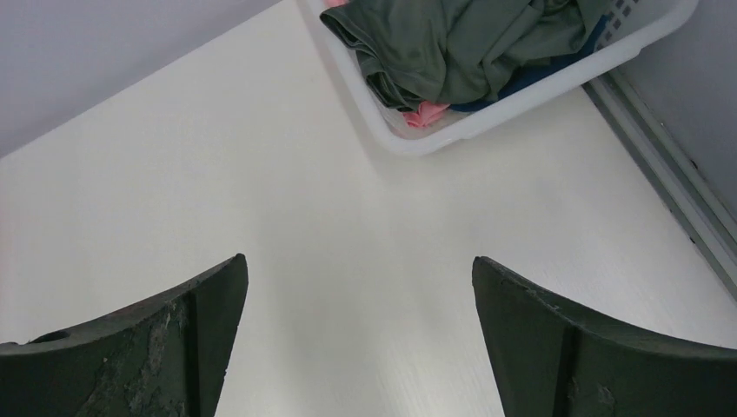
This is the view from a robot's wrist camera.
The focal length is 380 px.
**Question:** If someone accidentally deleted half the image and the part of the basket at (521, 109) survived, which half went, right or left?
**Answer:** left

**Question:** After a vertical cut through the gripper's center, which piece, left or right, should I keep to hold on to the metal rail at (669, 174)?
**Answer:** right

